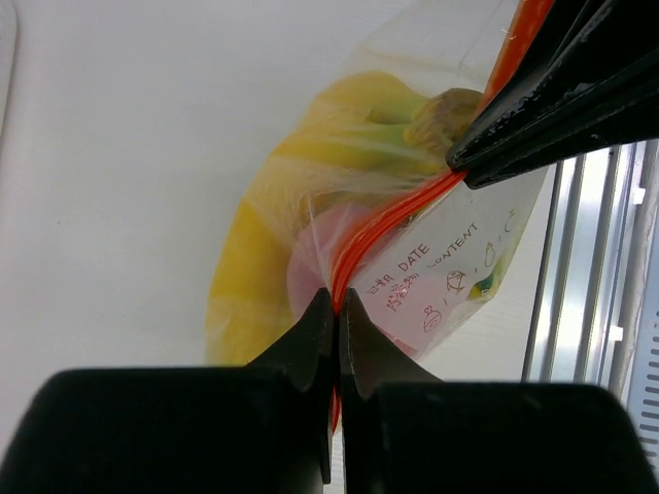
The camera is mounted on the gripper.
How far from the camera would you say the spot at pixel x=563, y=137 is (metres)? 0.091 metres
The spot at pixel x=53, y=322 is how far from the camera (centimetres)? 34.5 centimetres
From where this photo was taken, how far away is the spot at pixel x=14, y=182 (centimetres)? 34.7 centimetres
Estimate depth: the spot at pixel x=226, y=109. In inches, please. 13.9 inches
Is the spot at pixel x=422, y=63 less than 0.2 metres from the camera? no
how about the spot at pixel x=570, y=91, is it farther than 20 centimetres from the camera no
